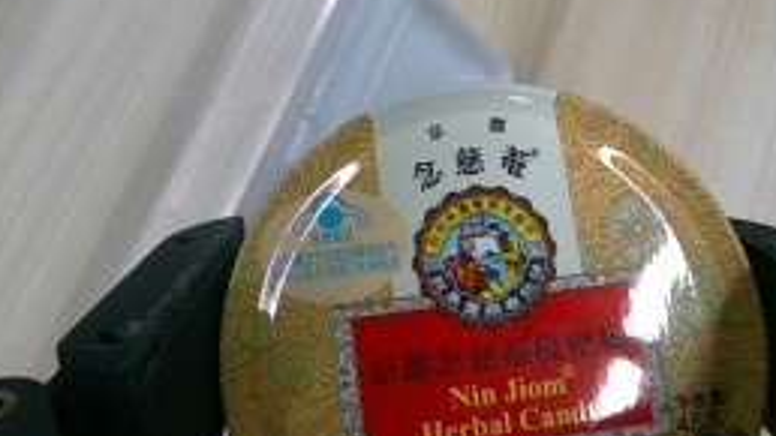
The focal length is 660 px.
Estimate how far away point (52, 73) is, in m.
0.25
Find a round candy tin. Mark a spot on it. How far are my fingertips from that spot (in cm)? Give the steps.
Where the fingertips would meet: at (480, 260), depth ≈ 11.4 cm
Round candy tin: at (491, 350), depth ≈ 7.8 cm
Ahead = object depth - fingertip depth = 7.8 - 11.4 = -3.6 cm
Right of the fingertips ≈ -0.2 cm
Down from the fingertips ≈ 0.8 cm
Distance = √(ahead² + right² + down²) = √((-3.6)² + (-0.2)² + 0.8²) = 3.7 cm
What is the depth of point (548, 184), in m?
0.08
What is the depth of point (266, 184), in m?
0.24
